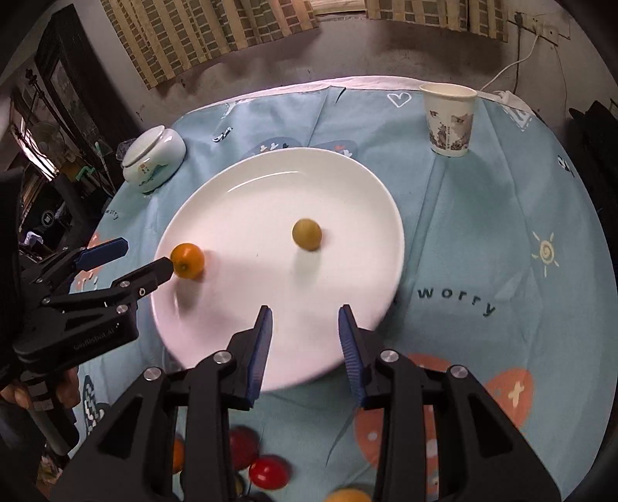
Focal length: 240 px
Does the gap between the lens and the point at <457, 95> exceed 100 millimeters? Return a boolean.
True

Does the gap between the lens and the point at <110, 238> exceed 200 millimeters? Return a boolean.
True

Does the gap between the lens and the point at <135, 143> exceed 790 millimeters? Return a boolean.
False

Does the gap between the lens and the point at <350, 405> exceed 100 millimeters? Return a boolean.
True

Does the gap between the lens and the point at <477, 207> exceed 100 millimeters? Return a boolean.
True

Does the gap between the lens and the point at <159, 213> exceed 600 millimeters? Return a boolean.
False

